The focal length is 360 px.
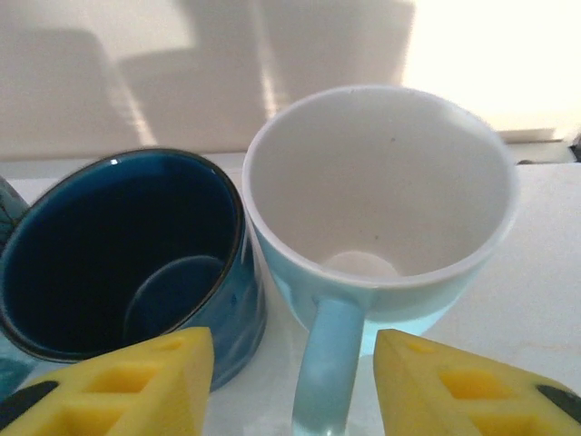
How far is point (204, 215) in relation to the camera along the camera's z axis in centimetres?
16.9

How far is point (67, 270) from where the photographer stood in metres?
0.15

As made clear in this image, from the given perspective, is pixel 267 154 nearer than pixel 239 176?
Yes

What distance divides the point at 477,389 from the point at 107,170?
0.15 m

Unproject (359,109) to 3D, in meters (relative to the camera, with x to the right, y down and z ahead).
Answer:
(0.026, -0.041, 0.134)

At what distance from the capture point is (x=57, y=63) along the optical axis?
0.798 feet

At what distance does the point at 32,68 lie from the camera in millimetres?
247

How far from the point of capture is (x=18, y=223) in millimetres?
135

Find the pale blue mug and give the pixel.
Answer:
[377, 173]

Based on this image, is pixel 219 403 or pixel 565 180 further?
pixel 565 180

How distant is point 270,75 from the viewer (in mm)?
243

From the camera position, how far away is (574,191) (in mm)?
226

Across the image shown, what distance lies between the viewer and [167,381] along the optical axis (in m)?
0.06

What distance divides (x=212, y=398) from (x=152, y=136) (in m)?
0.21

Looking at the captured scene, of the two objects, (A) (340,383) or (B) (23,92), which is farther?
(B) (23,92)

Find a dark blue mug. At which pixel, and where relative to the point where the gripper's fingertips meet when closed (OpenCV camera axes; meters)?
(110,263), offset (-0.088, -0.011, 0.079)

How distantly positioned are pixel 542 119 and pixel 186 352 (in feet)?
0.97

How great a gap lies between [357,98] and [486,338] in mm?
135

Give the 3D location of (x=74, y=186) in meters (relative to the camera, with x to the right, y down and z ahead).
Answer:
(-0.089, -0.013, 0.148)
